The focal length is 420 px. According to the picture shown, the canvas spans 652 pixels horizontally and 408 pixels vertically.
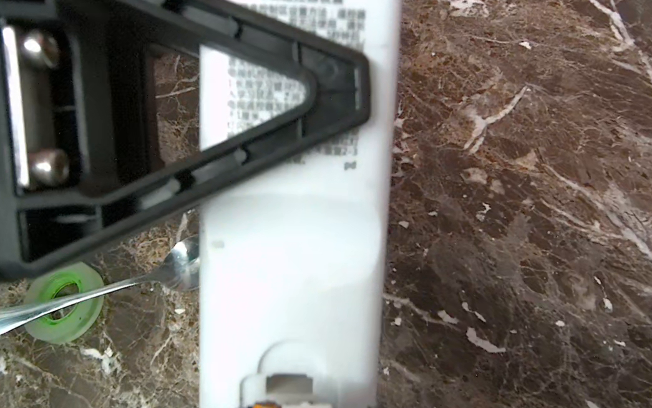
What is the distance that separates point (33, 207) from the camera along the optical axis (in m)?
0.08

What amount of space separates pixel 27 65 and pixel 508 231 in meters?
0.26

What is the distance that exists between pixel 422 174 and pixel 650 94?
169 millimetres

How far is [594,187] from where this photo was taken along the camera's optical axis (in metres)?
0.28

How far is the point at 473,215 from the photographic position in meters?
0.28

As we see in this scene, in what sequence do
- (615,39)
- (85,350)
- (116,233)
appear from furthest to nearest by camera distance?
(615,39), (85,350), (116,233)

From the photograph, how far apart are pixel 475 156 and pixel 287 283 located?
23.0 centimetres

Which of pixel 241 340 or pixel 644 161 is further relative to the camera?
pixel 644 161

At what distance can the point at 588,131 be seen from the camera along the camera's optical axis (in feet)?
0.97

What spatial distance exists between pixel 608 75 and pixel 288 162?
0.31m

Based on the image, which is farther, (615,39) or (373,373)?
(615,39)

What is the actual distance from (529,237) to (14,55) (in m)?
0.27

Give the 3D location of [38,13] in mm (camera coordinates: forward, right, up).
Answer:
(74, -53, 33)

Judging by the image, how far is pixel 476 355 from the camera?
24.3cm

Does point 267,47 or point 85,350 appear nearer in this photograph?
point 267,47

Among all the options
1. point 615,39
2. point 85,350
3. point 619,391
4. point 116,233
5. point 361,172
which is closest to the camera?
point 116,233

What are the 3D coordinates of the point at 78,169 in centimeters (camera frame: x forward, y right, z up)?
(8.4, -5.2, 0.7)

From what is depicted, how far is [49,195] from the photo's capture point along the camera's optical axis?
0.08m

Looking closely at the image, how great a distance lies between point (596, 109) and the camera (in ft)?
1.00

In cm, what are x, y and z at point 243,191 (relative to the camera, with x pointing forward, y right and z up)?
(10.1, -2.1, 0.3)

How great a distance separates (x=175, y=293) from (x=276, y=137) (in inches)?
8.46

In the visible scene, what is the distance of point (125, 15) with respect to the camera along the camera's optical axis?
89 millimetres

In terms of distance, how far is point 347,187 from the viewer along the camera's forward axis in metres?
0.10
